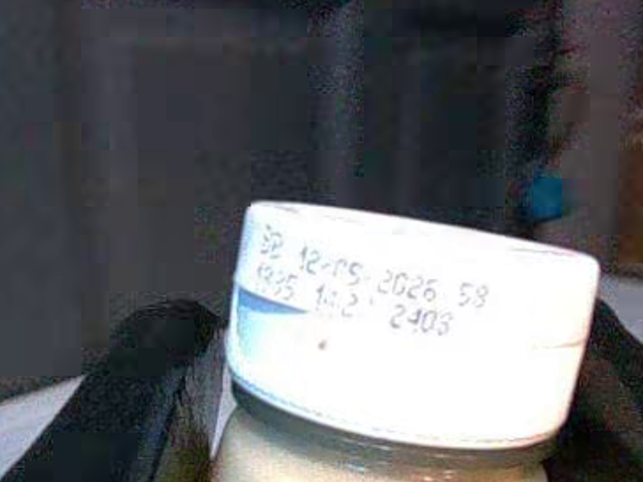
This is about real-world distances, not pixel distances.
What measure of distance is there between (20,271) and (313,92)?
270mm

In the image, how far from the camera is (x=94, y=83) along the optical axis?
16.19 inches

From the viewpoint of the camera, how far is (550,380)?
68mm

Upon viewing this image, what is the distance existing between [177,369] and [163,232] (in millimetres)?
399

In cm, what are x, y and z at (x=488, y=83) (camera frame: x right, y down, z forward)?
(18.4, -17.3, 80.6)

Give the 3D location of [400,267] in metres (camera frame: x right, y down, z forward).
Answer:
(0.007, 0.002, 0.063)

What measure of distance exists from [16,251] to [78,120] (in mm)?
81

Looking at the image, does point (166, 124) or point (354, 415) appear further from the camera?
point (166, 124)

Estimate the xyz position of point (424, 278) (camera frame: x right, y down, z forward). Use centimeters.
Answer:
(0.9, 0.3, 6.3)

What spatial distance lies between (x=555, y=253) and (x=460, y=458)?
0.069 ft

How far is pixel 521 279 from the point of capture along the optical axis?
0.210 ft

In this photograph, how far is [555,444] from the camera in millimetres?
75

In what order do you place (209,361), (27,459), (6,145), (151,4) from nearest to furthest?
(27,459) < (209,361) < (6,145) < (151,4)

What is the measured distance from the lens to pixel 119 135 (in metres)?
0.428

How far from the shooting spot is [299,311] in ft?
0.219

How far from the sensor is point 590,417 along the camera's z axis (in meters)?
0.070

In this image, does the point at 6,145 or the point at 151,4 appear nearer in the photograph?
the point at 6,145

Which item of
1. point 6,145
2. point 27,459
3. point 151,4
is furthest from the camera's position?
point 151,4

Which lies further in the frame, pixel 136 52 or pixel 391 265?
pixel 136 52

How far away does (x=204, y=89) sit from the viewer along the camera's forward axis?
477 millimetres

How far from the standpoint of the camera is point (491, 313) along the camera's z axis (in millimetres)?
64
